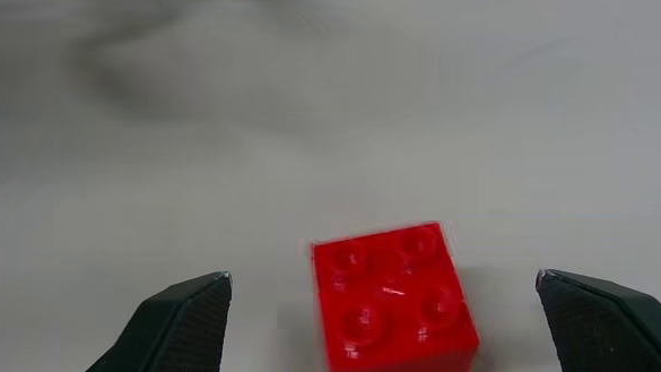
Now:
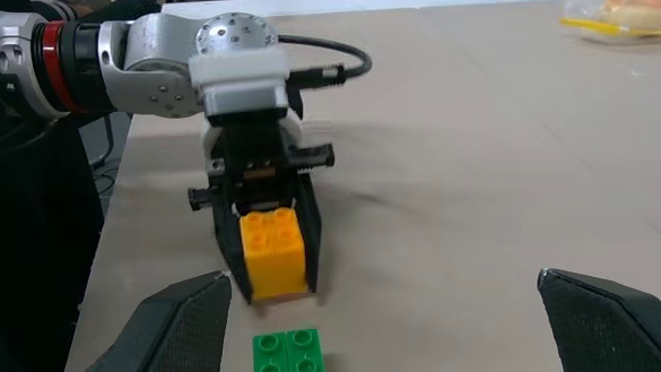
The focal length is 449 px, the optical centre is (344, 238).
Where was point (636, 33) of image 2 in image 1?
out of view
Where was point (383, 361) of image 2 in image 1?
[238, 131]
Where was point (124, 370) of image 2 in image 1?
on the gripper
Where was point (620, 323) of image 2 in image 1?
on the gripper
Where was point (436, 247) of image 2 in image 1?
[338, 2]
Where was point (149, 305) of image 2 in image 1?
on the gripper
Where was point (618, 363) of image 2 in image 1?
on the gripper
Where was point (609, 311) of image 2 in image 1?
on the gripper
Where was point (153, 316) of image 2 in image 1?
on the gripper
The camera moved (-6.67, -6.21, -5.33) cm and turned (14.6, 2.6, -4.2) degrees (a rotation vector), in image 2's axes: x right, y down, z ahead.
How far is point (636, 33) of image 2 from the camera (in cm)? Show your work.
Match in image 1: out of view, so can't triangulate
Depth: about 57.2 cm
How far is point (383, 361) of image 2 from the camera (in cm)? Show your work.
Match in image 1: (238, 131)
Lens distortion: small
Corrected for the turn = (238, 131) rotated by (-14.6, -2.6, 4.2) degrees = (223, 239)
Shift in x = 223 - 383 = -160 px
Pixels from centre = 223 - 344 = -121 px
Depth = (focal length * move right - pixels from centre * move ahead) / shift = (449 * (-6.67) - (-121) * (-5.33)) / (-160) = (-2994.83 - 644.93) / (-160) = -3639.76 / (-160) = 22.7 cm
